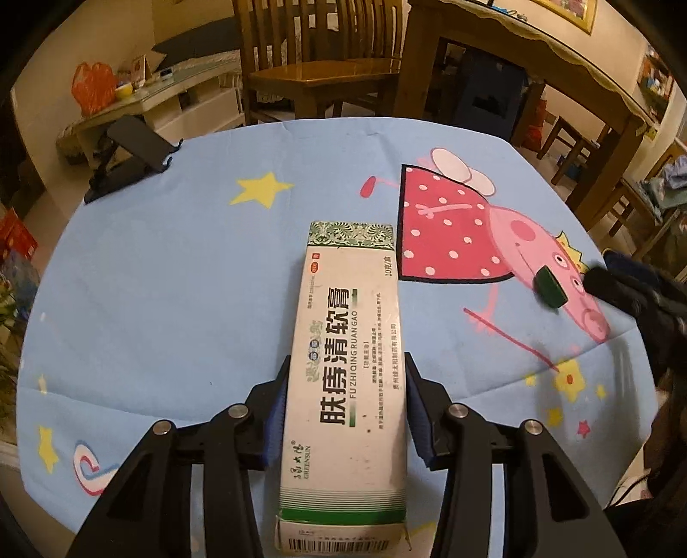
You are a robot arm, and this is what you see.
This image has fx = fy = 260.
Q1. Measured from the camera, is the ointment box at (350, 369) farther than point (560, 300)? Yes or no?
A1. no

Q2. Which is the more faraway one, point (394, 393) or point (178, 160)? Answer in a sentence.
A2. Point (178, 160) sits farther back.

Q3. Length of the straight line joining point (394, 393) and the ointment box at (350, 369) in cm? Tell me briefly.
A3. approx 1.9 centimetres

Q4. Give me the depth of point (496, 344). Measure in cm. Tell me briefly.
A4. Around 13.2 centimetres.

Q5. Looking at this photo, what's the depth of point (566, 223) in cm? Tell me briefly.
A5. Approximately 21.3 centimetres.

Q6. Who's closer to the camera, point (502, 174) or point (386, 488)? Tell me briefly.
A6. Should be point (386, 488).

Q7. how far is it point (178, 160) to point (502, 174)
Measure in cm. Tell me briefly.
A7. About 37.0 centimetres, straight-line.

